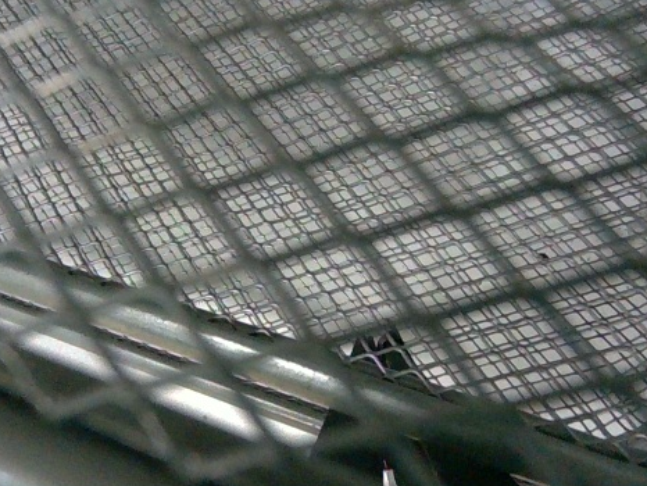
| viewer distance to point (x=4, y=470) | 7.5 centimetres |
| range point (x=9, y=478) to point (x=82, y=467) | 1.0 centimetres |
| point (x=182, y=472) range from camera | 7.6 centimetres |
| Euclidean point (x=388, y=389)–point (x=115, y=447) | 4.1 centimetres |
